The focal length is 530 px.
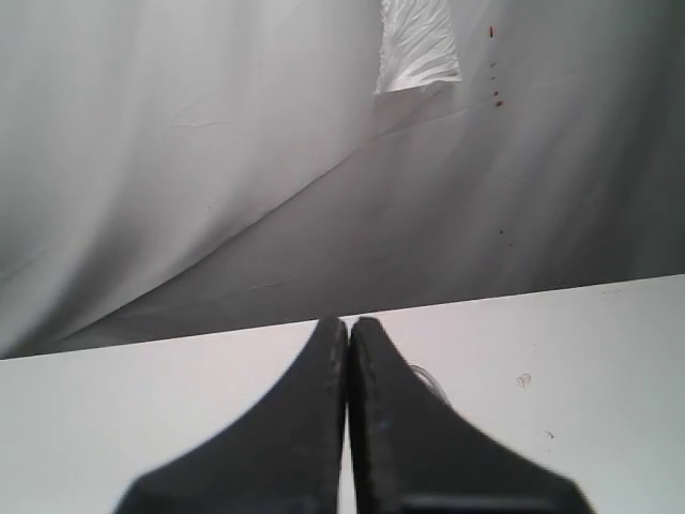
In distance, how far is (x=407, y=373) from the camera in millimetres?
90

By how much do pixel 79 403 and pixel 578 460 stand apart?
64.9 centimetres

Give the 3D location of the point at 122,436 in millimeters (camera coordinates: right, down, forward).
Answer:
(-283, 262, 689)

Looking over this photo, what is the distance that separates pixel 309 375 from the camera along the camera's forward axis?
8.8 centimetres

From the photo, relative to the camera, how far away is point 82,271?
1.099m

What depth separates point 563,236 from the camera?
1.001 metres

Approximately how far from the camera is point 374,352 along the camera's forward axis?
0.097 meters

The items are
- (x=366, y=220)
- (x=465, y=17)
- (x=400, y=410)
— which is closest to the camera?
(x=400, y=410)

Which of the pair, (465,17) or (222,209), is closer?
(465,17)

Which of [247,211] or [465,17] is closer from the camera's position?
[465,17]

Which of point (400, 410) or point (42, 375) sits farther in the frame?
point (42, 375)

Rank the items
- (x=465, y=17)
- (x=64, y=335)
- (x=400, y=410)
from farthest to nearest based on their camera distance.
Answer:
1. (x=64, y=335)
2. (x=465, y=17)
3. (x=400, y=410)

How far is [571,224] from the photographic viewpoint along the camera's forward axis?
985 millimetres

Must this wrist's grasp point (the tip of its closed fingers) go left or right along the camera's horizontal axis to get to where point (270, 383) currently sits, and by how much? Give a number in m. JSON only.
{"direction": "left", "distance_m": 0.095}

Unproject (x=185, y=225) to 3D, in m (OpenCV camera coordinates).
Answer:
(-0.306, -0.016, 1.039)

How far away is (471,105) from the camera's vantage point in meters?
0.865

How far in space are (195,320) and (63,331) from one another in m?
0.308

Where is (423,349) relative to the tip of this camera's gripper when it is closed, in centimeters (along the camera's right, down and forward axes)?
(10.3, 11.4, 55.3)

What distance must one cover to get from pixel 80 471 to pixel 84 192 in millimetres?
532

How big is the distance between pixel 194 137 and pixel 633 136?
739 millimetres

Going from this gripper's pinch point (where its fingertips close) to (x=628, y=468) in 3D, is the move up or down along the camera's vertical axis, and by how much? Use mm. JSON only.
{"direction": "down", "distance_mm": 187}

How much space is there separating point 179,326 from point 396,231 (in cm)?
56.1

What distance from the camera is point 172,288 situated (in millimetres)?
1150

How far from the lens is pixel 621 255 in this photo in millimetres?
1018

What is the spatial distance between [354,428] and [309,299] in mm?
1047

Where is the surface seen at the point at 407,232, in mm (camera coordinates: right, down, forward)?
(128, -2, 1021)

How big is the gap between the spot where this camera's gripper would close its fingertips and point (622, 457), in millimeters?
507
